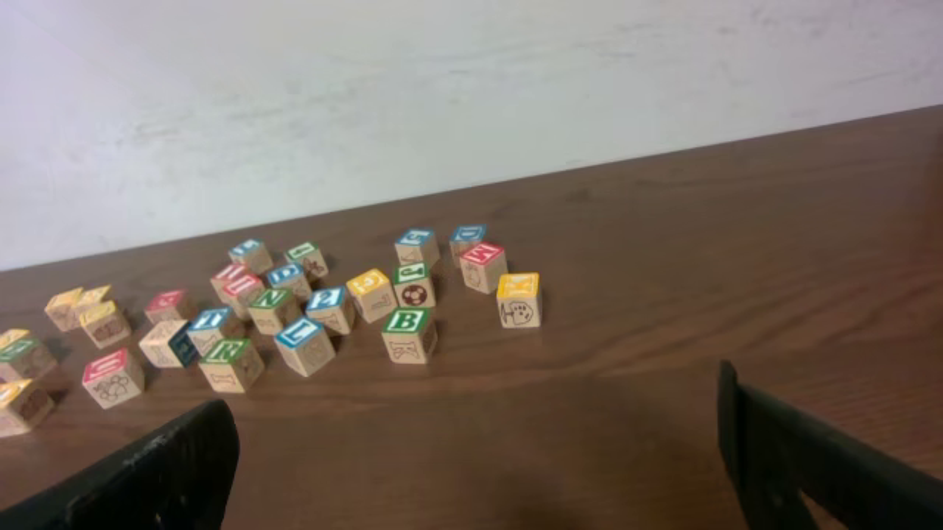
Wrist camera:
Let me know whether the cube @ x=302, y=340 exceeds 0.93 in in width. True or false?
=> true
